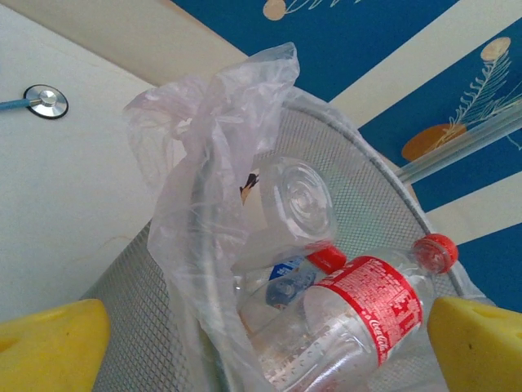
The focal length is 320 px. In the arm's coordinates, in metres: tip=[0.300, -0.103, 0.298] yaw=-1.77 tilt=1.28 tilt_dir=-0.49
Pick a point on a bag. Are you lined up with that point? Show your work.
Bag: pixel (204, 189)
Spot straight below the gripper: below the picture
Offset right in the picture ≈ -0.024 m
Offset up in the picture ≈ 0.039 m
Picture right, in the arm's axes = (cos(yaw), sin(yaw)) = (cos(-1.77), sin(-1.77)) = (-0.198, -0.980)
Picture up, in the arm's axes = (-sin(yaw), cos(yaw)) = (0.980, -0.198)
Move = offset right × picture right + offset up × picture up = -0.024 × (-0.198, -0.980) + 0.039 × (0.980, -0.198) = (0.043, 0.016) m
Goal = tip + move = (0.300, -0.103) + (0.043, 0.016) = (0.343, -0.087) m
Distance to move = √(0.043² + 0.016²) = 0.046 m
Lined up (within 0.02 m)? 0.046 ≥ 0.02, so no
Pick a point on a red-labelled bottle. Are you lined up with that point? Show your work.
Red-labelled bottle: pixel (368, 309)
Spot straight below the gripper: below the picture
Offset right in the picture ≈ 0.104 m
Offset up in the picture ≈ 0.036 m
Picture right, in the arm's axes = (cos(yaw), sin(yaw)) = (cos(-1.77), sin(-1.77)) = (-0.198, -0.980)
Picture up, in the arm's axes = (-sin(yaw), cos(yaw)) = (0.980, -0.198)
Move = offset right × picture right + offset up × picture up = 0.104 × (-0.198, -0.980) + 0.036 × (0.980, -0.198) = (0.015, -0.109) m
Goal = tip + move = (0.300, -0.103) + (0.015, -0.109) = (0.315, -0.212) m
Distance to move = √(0.015² + (-0.109)²) = 0.110 m
Lined up (within 0.02 m)? 0.110 ≥ 0.02, so no
